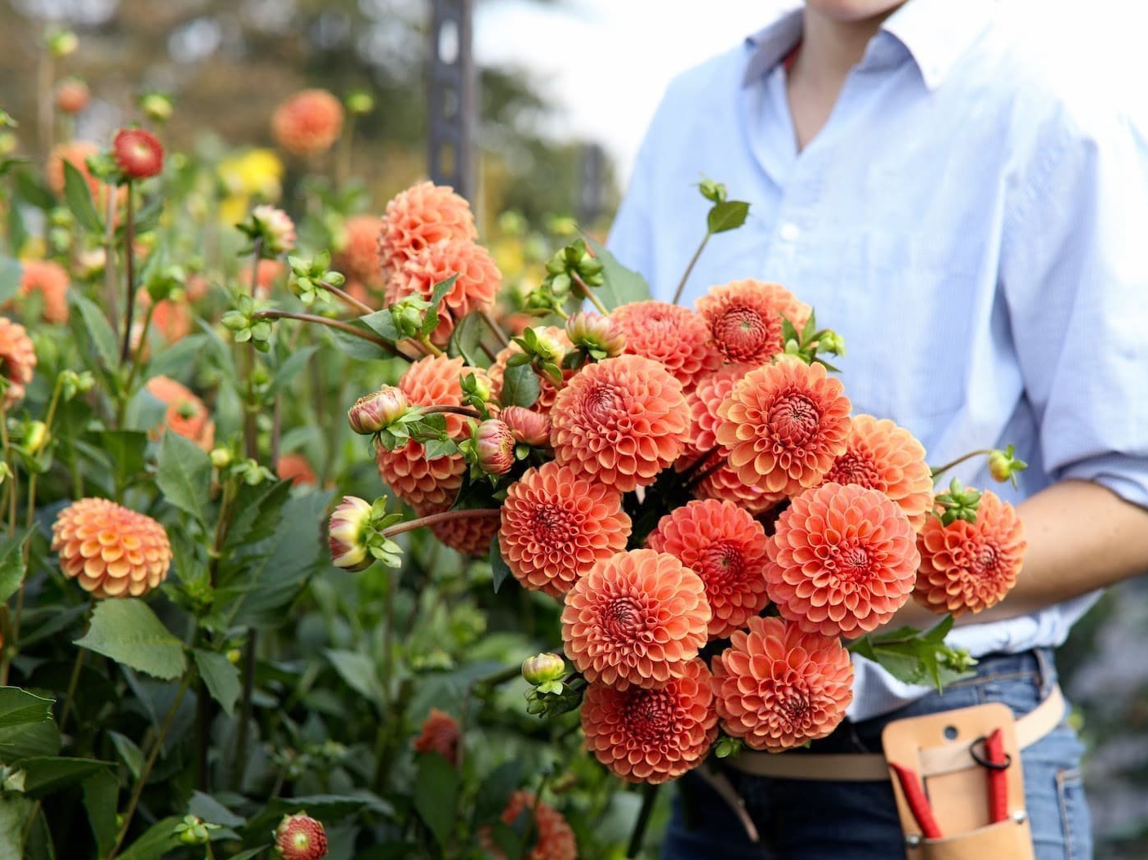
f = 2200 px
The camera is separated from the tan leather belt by 5.0 ft.
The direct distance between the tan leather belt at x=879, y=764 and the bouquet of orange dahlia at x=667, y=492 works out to 1.0 ft.
